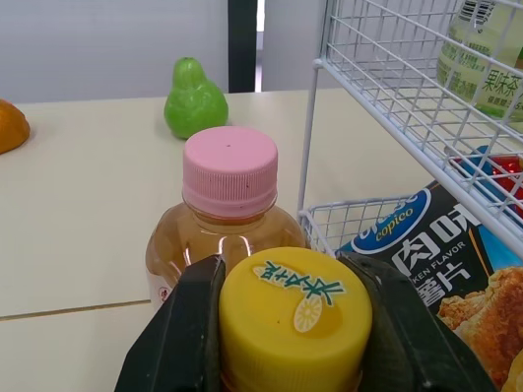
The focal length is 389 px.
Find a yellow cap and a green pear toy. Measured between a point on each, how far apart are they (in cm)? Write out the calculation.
Yellow cap: at (295, 322), depth ≈ 6.9 cm
Green pear toy: at (196, 96), depth ≈ 42.3 cm
Gap across the image ≈ 17.5 cm
Depth gap = 42.3 - 6.9 = 35.4 cm
Total distance = sqrt(gap across the image^2 + depth gap^2) = sqrt(17.5^2 + 35.4^2) = 39.5 cm
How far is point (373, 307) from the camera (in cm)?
7.6
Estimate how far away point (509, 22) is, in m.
0.126
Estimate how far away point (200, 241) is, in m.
0.125
